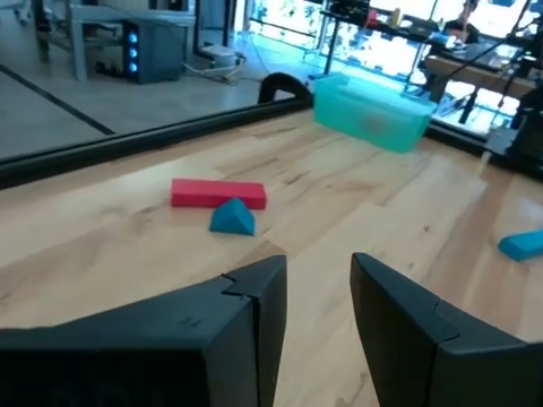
Quick sanity check: is the blue block near (527, 244) closer than 20 centimetres to the end effector tips? (yes/no)
no
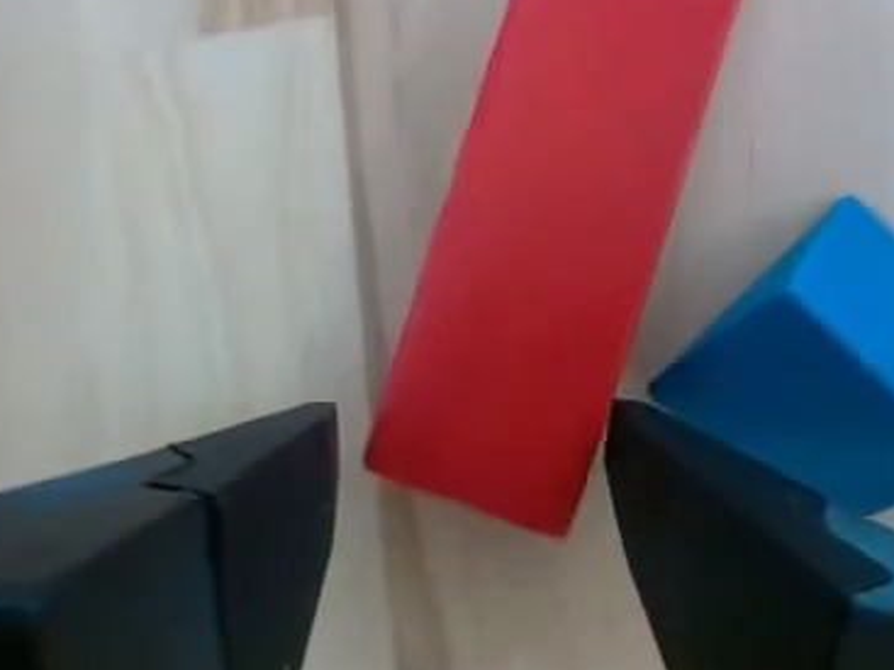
Quick sanity check: is the blue block closer than 10 centimetres to the end effector tips? (yes/no)
yes
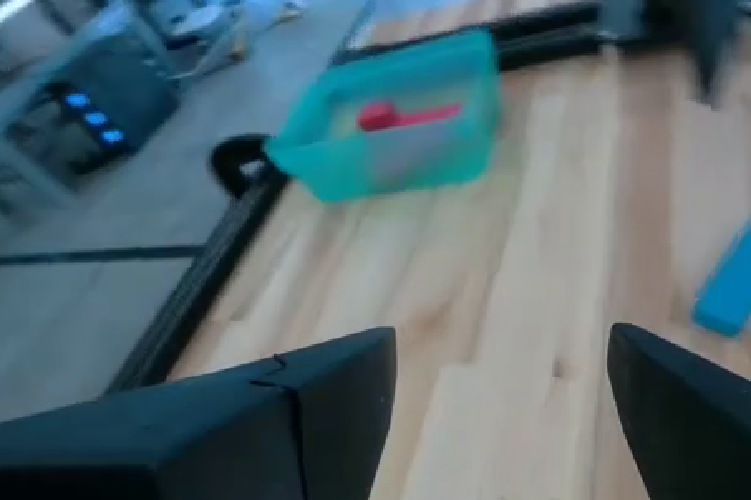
Quick sanity check: is the teal bin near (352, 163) closer than 61 centimetres to the end effector tips? (yes/no)
yes
